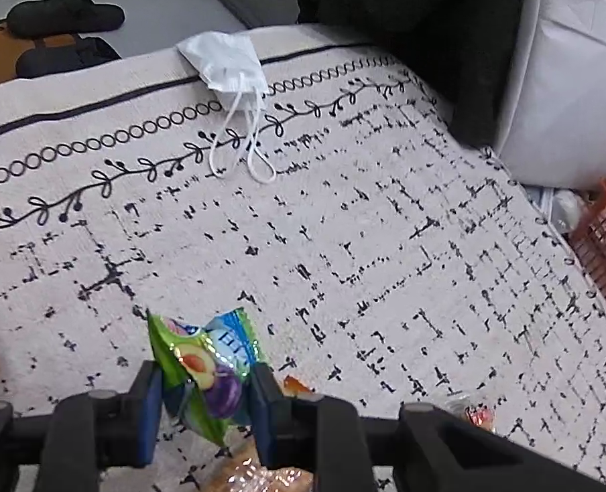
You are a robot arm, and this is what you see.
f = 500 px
[request] Is the surface at column 429, row 18 located more distant from the camera compared to the green pouch?
[reply] Yes.
[request] Tell me the distance from the viewpoint to the surface at column 166, row 75. I need it in millimeters.
[reply] Approx. 356 mm.
